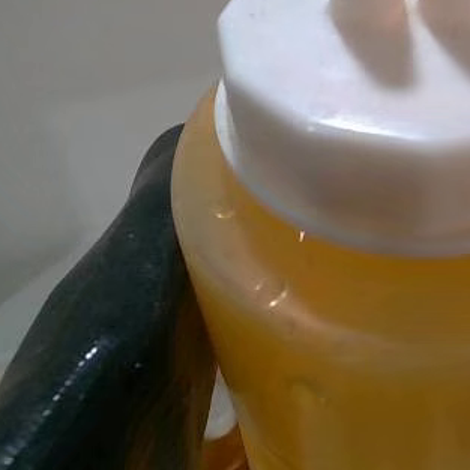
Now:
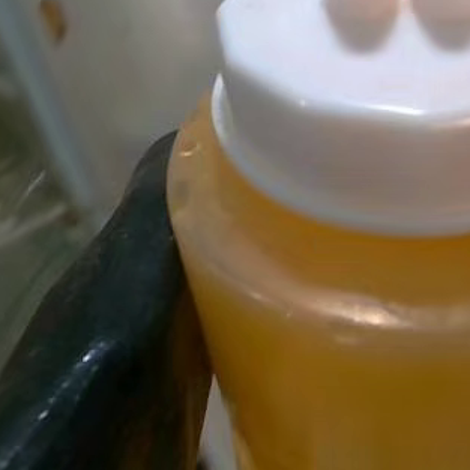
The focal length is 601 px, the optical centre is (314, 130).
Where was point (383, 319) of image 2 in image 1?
moved
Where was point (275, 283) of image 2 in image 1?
moved
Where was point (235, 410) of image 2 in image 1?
on the gripper
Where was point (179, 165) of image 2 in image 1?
on the gripper
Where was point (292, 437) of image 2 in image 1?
on the gripper
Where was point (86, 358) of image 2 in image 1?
on the gripper
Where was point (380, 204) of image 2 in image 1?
moved
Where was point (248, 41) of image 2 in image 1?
on the gripper
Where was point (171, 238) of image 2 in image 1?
on the gripper
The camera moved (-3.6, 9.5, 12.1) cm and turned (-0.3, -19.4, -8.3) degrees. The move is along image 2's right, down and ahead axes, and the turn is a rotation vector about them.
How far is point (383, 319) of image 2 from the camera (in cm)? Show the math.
Match in image 1: it moved, so can't triangulate
Depth ≈ 5.3 cm
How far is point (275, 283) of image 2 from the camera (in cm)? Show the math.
Match in image 1: it moved, so can't triangulate
Depth ≈ 5.5 cm
